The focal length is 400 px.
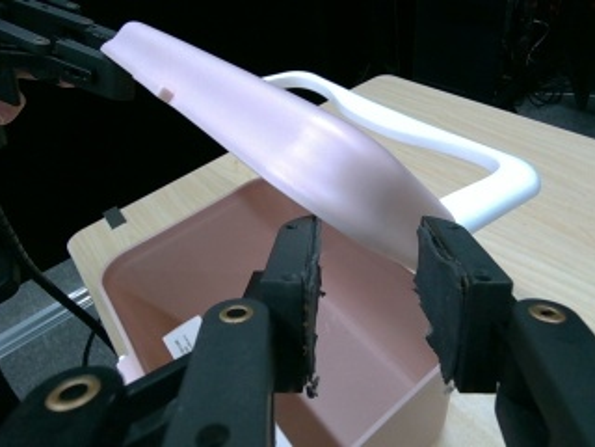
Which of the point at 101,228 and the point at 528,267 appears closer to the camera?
the point at 528,267

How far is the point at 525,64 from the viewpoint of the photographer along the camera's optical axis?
5.690ft

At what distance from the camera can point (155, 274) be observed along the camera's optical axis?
32.9cm

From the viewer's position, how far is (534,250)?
15.25 inches

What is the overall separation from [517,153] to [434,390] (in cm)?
40.8

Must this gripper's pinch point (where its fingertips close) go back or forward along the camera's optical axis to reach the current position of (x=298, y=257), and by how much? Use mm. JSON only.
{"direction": "back", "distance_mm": 28}

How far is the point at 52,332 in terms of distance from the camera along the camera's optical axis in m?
1.26

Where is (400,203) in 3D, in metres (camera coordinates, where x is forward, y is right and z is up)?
(0.101, 0.026, 0.005)

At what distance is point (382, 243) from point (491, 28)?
1.62 m

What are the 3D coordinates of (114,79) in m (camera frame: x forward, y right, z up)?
(0.231, -0.100, 0.080)

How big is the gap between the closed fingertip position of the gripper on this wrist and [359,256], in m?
0.23

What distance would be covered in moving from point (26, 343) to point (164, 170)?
650 millimetres

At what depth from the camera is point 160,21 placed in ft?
4.04

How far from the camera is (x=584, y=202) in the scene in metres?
0.42

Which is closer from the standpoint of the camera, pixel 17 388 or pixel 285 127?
pixel 285 127

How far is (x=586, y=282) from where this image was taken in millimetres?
349

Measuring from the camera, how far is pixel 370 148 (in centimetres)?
9.5

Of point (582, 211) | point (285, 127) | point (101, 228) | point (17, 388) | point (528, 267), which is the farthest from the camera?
point (17, 388)

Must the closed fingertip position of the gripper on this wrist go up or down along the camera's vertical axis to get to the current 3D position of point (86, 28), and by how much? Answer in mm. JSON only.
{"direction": "up", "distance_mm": 128}

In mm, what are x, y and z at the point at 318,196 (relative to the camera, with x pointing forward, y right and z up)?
(97, 5, 6)

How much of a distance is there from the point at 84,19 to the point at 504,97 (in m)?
1.74

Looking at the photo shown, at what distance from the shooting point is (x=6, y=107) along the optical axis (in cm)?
27.5

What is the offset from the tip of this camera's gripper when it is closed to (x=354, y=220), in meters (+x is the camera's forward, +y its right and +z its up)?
(-0.014, -0.005, 0.009)

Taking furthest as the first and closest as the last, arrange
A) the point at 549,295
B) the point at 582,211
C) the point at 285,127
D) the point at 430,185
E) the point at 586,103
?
the point at 586,103, the point at 430,185, the point at 582,211, the point at 549,295, the point at 285,127

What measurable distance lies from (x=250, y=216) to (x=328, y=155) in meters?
0.26

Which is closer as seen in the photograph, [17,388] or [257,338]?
[257,338]

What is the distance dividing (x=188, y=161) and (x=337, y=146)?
1394 mm
